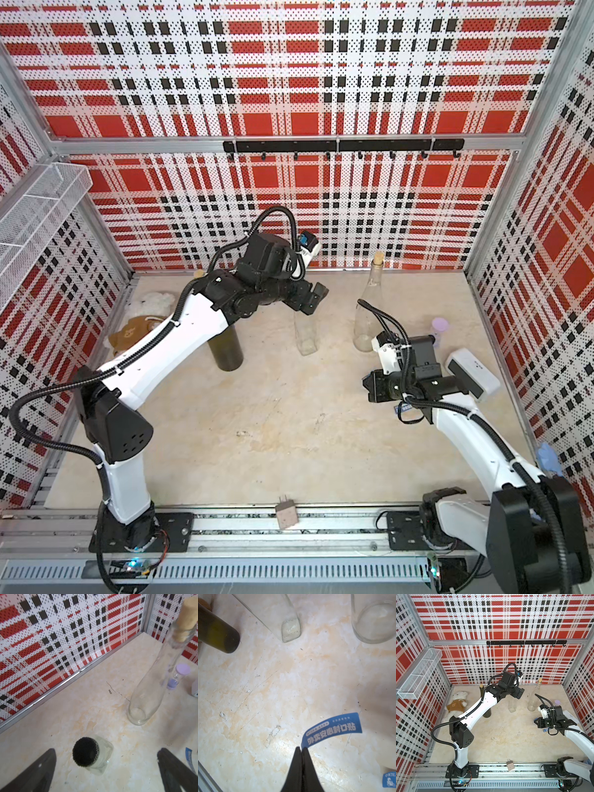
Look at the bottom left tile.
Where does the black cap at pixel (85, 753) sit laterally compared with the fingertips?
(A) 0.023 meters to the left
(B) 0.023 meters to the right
(A) 0.023 meters to the left
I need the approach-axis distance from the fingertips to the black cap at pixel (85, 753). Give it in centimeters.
1.7 centimeters
